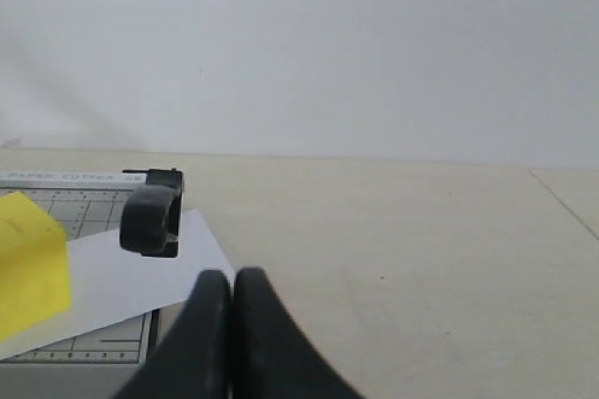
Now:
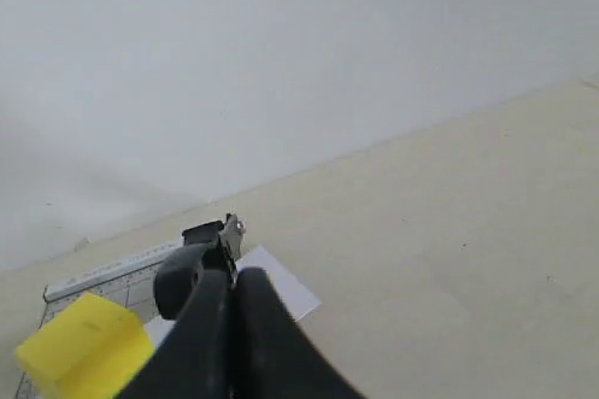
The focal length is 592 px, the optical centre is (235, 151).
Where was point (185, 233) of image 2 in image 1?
[149, 171]
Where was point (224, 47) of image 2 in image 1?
[231, 9]
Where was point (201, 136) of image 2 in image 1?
[174, 85]
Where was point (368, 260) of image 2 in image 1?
[291, 260]
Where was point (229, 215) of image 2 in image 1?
[176, 170]
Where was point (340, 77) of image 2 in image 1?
[325, 82]
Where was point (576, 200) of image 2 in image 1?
[493, 274]
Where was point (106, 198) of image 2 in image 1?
[57, 108]
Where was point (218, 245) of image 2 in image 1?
[179, 195]
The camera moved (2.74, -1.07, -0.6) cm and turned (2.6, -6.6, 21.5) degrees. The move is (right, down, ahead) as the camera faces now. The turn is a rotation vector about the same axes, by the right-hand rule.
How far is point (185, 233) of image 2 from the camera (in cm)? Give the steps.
In image 1: (149, 171)
Lens distortion: small
Corrected for the turn = (149, 171) rotated by (-2.6, 6.6, -21.5) degrees = (234, 214)
Disparity in x = 234 − 185 = 49 px
Pixels from centre = 234 − 235 = -1 px
Depth = (focal length × move right − pixels from centre × move ahead) / disparity = (592 × 2.74 − (-1) × (-0.6)) / 49 = (1622.08 − 0.6) / 49 = 1621.48 / 49 = 33.1 cm
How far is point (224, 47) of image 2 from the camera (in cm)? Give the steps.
In image 1: (231, 9)
Lens distortion: small
Corrected for the turn = (231, 9) rotated by (-2.6, 6.6, -21.5) degrees = (251, 35)
Disparity in x = 251 − 224 = 27 px
Pixels from centre = 251 − 235 = 16 px
Depth = (focal length × move right − pixels from centre × move ahead) / disparity = (592 × 2.74 − 16 × (-0.6)) / 27 = (1622.08 − (-9.6)) / 27 = 1631.68 / 27 = 60.4 cm
